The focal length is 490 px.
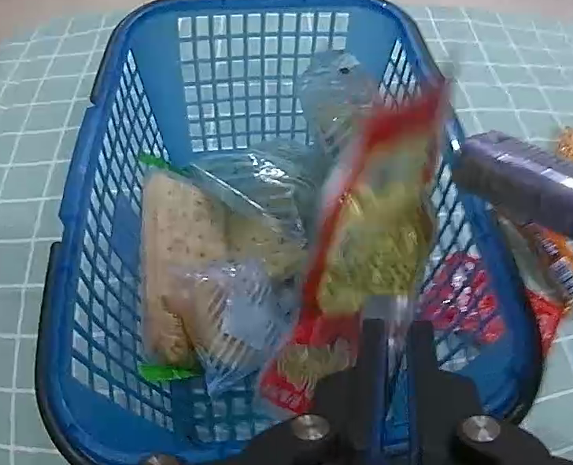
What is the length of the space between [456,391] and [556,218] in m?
0.050

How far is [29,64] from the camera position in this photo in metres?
0.389

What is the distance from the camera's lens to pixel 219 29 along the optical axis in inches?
10.69

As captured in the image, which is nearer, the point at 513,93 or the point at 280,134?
the point at 280,134

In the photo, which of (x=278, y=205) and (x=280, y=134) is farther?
(x=280, y=134)

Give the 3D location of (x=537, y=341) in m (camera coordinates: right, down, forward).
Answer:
(0.073, 0.034, 0.127)

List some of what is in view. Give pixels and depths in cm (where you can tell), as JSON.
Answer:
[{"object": "blue basket", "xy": [264, 3], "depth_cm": 25.9}, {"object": "crumpled clear bag", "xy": [335, 88]}]

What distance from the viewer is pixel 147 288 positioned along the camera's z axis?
0.731 ft

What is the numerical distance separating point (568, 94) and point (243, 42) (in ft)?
0.998

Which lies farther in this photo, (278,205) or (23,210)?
(23,210)

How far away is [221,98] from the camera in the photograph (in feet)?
1.015

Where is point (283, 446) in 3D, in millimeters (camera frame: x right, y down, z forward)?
(-2, 35, 75)

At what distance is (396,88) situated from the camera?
0.809 feet

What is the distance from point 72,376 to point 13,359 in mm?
126

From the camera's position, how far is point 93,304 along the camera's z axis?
186 mm

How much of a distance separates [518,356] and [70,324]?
148mm

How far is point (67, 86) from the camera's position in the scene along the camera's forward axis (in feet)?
1.216

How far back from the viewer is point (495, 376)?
130 mm
